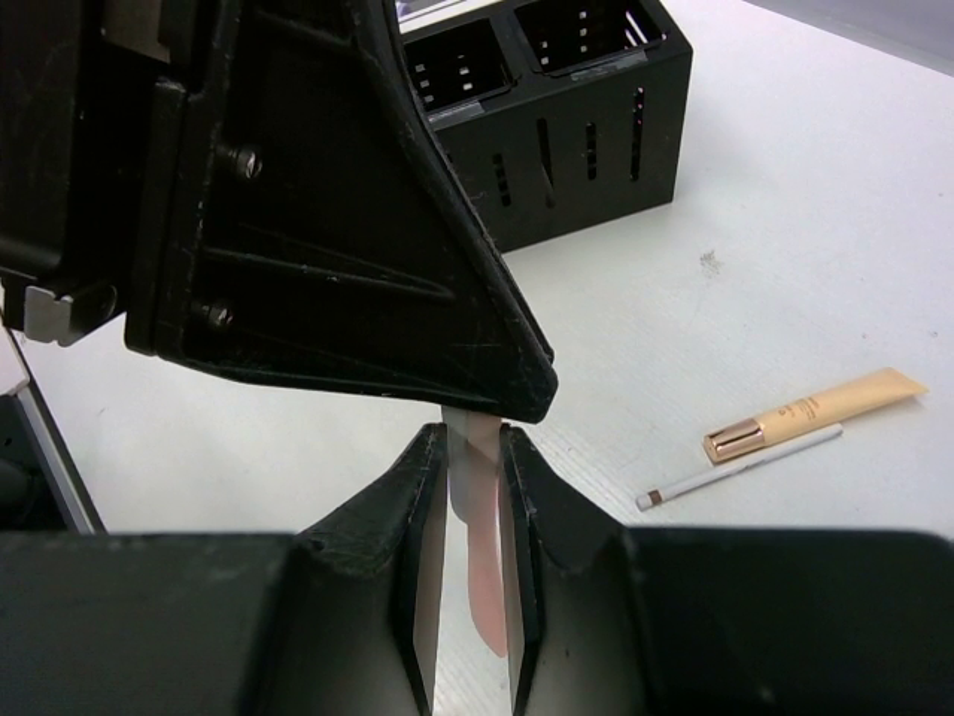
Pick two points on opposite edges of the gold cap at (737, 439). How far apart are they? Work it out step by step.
Physical size ≈ 3.4 cm
Edges: (707, 452), (762, 430)
Size in pixels = √((762 − 707)² + (452 − 430)²) = 59 px
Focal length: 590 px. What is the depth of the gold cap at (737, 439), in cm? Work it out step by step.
Depth = focal length × physical size / size in pixels = 590 × 3.4 / 59 = 34.0 cm
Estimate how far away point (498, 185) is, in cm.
39.2
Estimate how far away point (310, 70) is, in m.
0.094
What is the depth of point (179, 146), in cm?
9.0
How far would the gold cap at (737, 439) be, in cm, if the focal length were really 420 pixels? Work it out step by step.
Depth = focal length × physical size / size in pixels = 420 × 3.4 / 59 = 24.2 cm
